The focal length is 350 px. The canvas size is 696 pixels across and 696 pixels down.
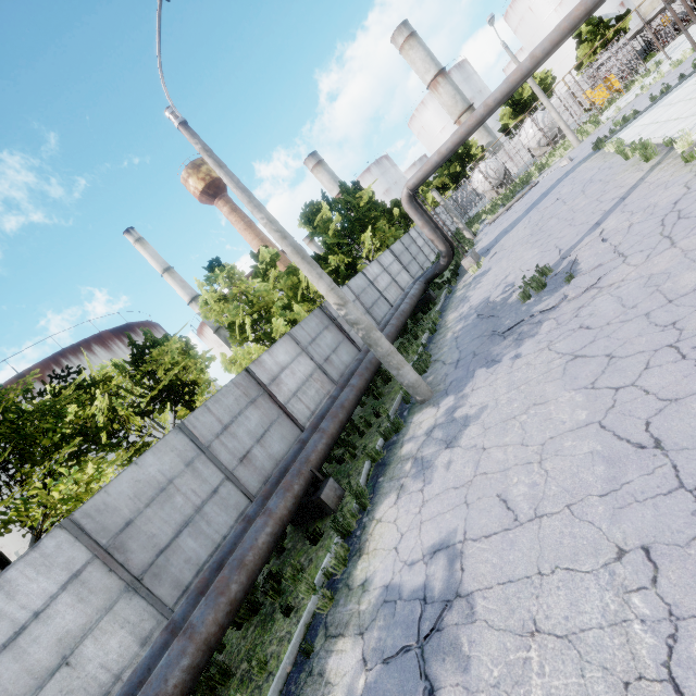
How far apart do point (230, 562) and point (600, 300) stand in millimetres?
8125

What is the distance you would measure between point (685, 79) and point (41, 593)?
29339 millimetres

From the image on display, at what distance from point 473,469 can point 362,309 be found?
539 inches

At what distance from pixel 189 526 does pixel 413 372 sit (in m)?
6.44

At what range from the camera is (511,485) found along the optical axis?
4555 mm

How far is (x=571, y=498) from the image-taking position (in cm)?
380

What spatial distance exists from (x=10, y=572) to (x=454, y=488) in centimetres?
775

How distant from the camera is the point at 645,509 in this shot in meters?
3.19

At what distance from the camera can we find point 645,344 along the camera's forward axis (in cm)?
483

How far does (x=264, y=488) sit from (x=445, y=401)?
4.55 metres

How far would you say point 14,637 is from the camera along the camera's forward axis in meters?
5.75

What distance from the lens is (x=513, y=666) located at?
2.97 meters

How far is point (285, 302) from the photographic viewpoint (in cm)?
1834

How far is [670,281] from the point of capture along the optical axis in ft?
18.1

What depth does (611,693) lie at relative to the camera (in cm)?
243

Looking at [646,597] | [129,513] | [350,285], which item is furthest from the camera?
[350,285]

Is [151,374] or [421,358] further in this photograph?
[151,374]

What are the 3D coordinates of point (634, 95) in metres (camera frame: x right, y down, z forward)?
(20.47, -18.06, 24.86)

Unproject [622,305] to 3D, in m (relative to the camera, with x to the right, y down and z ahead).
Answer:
(4.69, -0.73, 5.94)

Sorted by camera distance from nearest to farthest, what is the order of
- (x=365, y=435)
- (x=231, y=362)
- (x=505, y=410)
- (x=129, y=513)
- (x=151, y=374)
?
(x=505, y=410) → (x=129, y=513) → (x=365, y=435) → (x=151, y=374) → (x=231, y=362)

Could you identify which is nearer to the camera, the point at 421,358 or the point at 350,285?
the point at 421,358

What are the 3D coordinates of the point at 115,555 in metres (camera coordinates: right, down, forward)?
(-4.68, 4.17, 7.01)

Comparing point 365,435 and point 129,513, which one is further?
point 365,435
